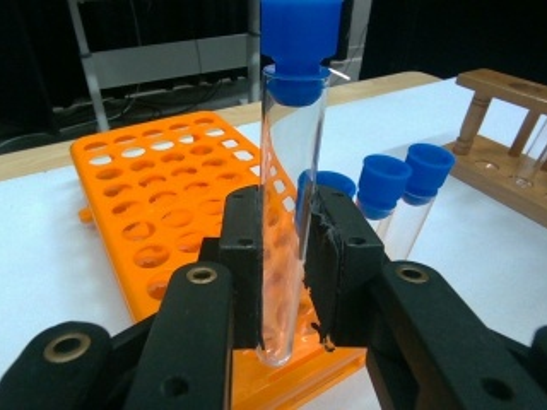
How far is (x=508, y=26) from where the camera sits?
40.87 inches

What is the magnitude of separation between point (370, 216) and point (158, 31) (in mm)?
2005

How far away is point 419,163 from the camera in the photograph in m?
0.134

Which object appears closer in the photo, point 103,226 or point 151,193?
point 103,226

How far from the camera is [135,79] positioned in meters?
1.582

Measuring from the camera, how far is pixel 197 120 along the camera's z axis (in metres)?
0.316

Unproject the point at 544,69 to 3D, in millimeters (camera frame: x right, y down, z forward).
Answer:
(689, -347, 987)

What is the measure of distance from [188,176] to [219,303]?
0.629 ft

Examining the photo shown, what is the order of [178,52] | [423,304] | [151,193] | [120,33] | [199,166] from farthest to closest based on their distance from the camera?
[120,33], [178,52], [199,166], [151,193], [423,304]

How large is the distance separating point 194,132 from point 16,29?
1.349 metres

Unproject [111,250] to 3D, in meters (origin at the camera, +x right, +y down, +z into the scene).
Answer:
(-0.084, 0.024, 0.188)

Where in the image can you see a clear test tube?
(289,171)

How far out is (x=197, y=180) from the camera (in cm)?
24.2

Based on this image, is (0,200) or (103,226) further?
(0,200)

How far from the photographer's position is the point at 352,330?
81 millimetres

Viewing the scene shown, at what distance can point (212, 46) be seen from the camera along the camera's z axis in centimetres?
166.3

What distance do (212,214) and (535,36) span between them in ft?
3.710

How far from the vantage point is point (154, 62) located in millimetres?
1578
